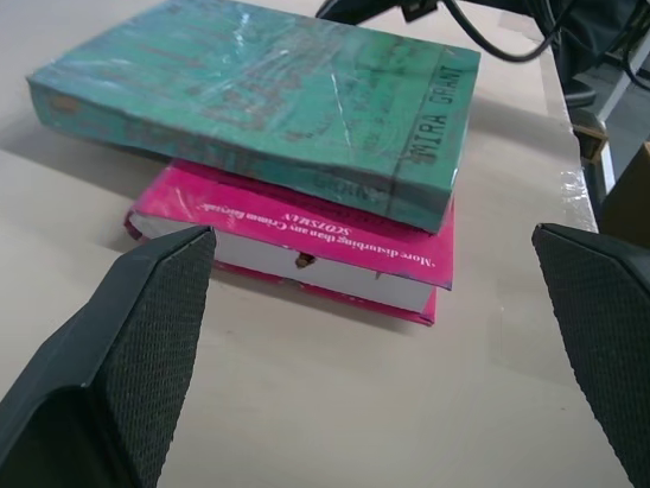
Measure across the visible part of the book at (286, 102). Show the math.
Real size ≈ 22.2 cm
Edge pixels: (67, 52), (462, 143)
Size in pixels = √((462 − 67)² + (143 − 52)²) = 405 px
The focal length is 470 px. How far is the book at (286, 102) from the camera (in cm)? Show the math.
Distance = focal length × real size ÷ size in pixels = 470 × 22.2 ÷ 405 = 25.8 cm
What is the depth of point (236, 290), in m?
0.208
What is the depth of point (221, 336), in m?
0.191
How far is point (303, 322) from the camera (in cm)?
20.3
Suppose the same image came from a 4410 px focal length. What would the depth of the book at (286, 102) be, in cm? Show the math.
Distance = focal length × real size ÷ size in pixels = 4410 × 22.2 ÷ 405 = 241.7 cm
